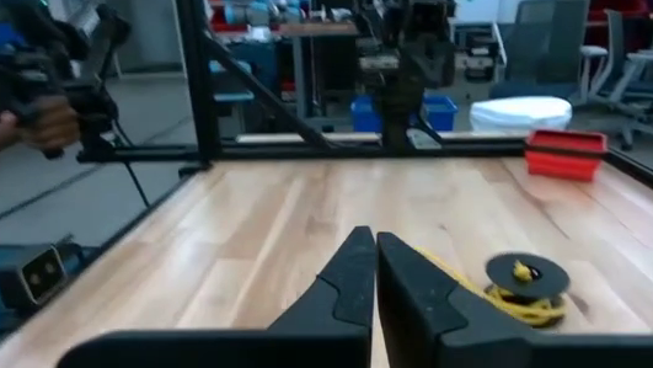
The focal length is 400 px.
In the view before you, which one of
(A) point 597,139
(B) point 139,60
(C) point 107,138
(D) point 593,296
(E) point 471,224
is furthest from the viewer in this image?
(B) point 139,60

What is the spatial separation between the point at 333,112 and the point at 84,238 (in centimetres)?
190.0

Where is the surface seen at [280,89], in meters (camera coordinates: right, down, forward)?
(-0.301, -0.628, 2.647)

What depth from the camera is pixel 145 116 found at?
4368 mm

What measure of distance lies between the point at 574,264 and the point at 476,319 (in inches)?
16.66

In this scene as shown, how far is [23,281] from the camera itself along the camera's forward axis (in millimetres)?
364

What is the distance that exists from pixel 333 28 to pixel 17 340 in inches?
91.09

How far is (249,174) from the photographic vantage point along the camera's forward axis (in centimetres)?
70.5

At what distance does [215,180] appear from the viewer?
68.8 cm

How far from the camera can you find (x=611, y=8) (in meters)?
3.925

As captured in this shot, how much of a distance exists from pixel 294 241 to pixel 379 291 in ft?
1.294

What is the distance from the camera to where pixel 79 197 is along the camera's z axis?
2.683 meters

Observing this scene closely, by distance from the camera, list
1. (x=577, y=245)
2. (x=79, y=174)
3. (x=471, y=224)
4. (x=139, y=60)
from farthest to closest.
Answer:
(x=139, y=60), (x=79, y=174), (x=471, y=224), (x=577, y=245)

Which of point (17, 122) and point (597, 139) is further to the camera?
point (597, 139)

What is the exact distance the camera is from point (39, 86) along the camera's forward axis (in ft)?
1.994

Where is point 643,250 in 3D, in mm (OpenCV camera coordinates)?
(345, 72, 421)

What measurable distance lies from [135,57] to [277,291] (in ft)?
17.460

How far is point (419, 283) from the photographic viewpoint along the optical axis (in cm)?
7.4

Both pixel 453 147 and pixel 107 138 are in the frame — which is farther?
pixel 107 138

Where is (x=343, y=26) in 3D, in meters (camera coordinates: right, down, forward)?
(0.103, -0.941, 2.365)

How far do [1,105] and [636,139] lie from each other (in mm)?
3925

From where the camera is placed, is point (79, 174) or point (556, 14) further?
point (79, 174)

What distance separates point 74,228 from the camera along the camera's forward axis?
2.259 meters
